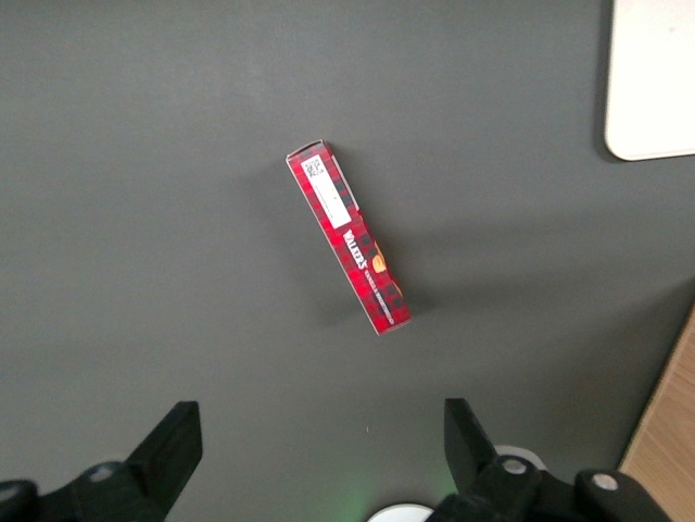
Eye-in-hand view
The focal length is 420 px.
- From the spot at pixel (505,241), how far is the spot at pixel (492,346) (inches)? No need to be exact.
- 6 in
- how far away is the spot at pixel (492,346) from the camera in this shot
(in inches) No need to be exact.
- 23 in
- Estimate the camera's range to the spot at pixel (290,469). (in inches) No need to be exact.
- 25 in
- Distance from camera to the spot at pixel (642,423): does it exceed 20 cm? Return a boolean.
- True
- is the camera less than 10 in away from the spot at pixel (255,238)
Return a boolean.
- False
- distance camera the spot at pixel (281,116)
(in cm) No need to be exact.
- 49 cm
